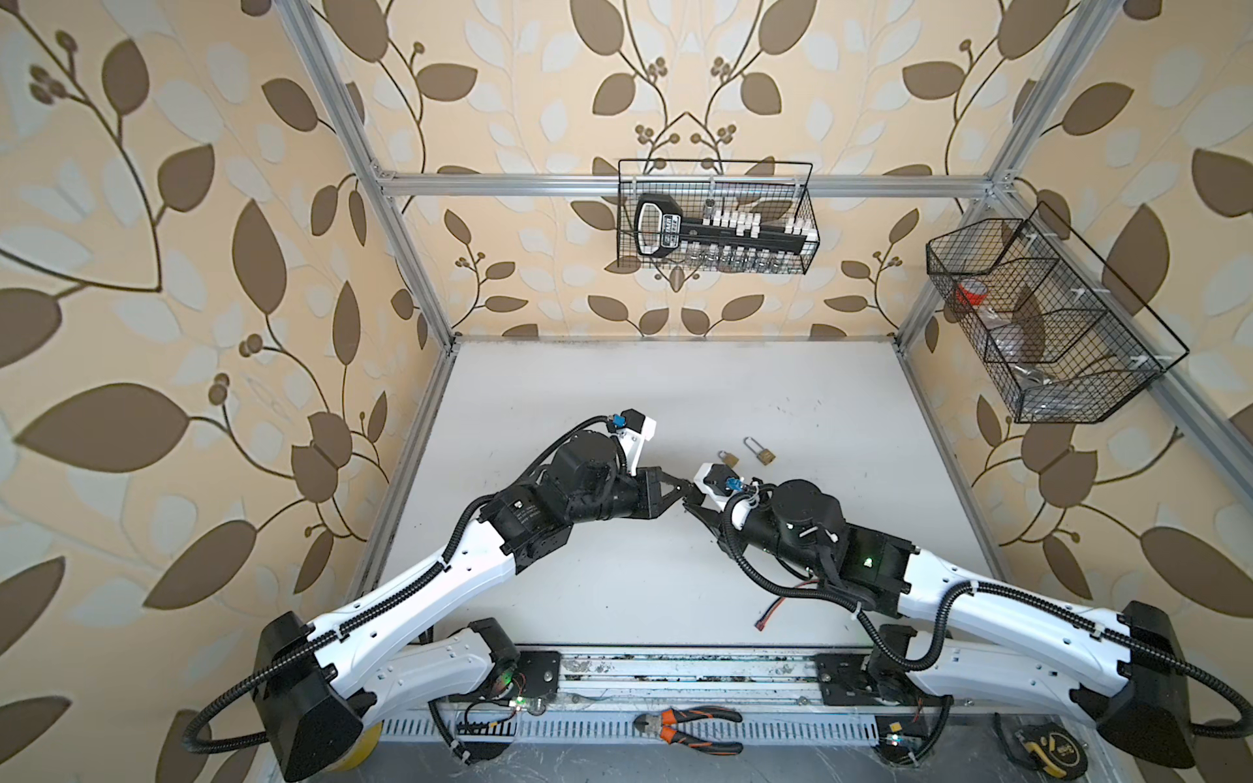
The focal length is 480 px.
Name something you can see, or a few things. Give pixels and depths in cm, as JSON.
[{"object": "brass padlock long shackle", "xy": [765, 456], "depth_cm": 100.6}, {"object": "aluminium base rail", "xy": [769, 695], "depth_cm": 73.9}, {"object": "socket set black holder", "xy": [733, 233], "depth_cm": 83.9}, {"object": "yellow black tape measure", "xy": [1056, 750], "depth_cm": 66.5}, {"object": "red black wire", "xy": [759, 626], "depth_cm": 80.5}, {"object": "yellow tape roll", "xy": [370, 738], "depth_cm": 70.4}]
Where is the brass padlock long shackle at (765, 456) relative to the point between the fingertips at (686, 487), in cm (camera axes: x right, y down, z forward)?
19.2, -0.3, 30.3
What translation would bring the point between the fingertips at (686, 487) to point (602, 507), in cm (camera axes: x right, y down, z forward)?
-11.4, 0.3, -10.5
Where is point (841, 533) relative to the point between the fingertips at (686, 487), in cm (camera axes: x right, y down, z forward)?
16.9, 2.3, -14.4
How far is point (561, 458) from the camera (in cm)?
54.0
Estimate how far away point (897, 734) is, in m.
0.716
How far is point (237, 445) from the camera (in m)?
0.646
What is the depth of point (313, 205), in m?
0.796
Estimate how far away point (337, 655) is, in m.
0.409
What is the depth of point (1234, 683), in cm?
39.0
